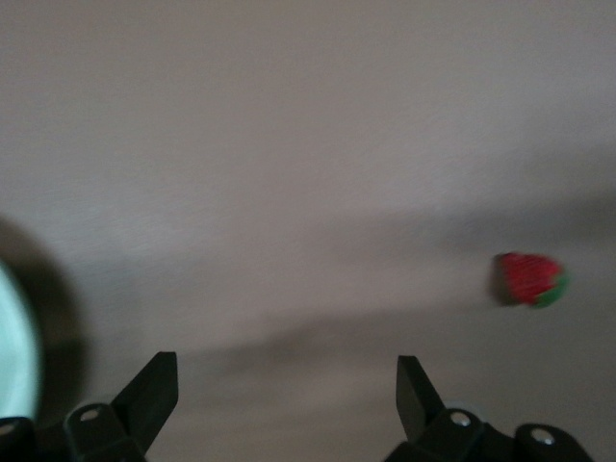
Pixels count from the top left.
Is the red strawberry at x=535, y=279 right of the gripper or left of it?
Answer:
Right.
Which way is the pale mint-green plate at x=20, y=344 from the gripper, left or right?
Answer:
Left.
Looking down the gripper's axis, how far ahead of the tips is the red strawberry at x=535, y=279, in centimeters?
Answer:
~5.5 cm.
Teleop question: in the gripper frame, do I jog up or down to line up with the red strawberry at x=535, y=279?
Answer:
Up.
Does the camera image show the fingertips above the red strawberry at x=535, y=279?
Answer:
No.
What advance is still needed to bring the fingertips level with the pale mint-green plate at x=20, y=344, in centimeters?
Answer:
~4.0 cm.
